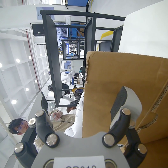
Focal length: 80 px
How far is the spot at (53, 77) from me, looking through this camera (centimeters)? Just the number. 64.2
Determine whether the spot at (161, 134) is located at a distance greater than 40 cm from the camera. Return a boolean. False
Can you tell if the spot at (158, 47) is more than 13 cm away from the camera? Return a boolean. True
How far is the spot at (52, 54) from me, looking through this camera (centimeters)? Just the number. 60.7
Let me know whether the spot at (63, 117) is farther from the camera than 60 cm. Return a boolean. True
